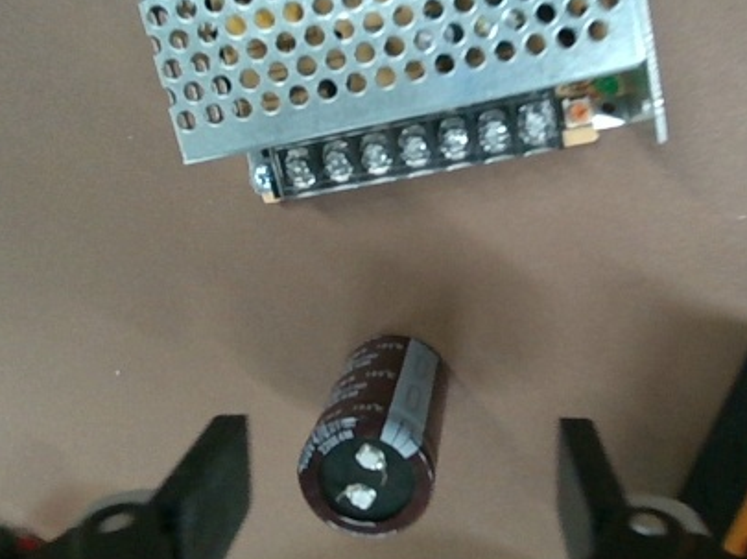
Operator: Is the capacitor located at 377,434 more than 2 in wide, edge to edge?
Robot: nope
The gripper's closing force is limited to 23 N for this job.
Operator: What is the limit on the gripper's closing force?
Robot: The closing force is limited to 23 N.
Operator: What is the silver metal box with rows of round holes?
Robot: It is a power supply unit with a perforated metal case.
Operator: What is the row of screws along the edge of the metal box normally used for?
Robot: Connecting electrical wires
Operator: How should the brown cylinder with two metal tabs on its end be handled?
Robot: Grip its sides and avoid touching the terminals
